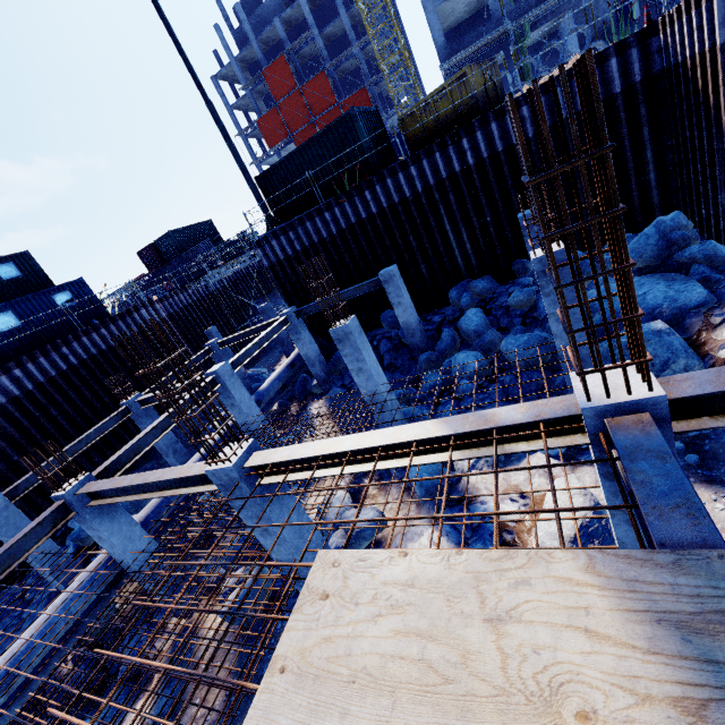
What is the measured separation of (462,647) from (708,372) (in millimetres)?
3001

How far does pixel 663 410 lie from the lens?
2.95 m

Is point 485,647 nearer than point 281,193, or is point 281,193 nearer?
point 485,647

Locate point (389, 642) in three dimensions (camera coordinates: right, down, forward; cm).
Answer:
(17, 177, 229)

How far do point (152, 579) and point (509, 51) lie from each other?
3201 centimetres

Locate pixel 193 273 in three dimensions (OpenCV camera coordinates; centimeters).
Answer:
(-1584, -832, 3391)

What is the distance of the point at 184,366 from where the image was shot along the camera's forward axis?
4973 millimetres

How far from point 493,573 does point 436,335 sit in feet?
42.0

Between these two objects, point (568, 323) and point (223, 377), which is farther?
point (223, 377)

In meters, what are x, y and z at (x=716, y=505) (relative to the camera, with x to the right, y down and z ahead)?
(5.52, 2.23, 5.65)

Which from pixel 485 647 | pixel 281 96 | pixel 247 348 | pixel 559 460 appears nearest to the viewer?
pixel 485 647

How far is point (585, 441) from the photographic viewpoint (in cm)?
348

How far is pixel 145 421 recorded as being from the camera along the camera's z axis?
1420 cm

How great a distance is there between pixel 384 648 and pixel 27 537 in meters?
8.32

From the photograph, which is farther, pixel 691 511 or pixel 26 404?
pixel 26 404

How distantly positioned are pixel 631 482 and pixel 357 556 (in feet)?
6.95

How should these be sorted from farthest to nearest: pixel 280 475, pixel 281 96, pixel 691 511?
1. pixel 281 96
2. pixel 280 475
3. pixel 691 511

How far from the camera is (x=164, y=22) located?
1441 centimetres

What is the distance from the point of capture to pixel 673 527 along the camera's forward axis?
7.19 feet

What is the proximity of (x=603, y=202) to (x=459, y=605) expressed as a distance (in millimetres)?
3002

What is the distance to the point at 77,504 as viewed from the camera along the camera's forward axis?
7.61m

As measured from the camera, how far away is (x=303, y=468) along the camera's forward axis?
5145mm

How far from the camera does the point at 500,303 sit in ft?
44.5
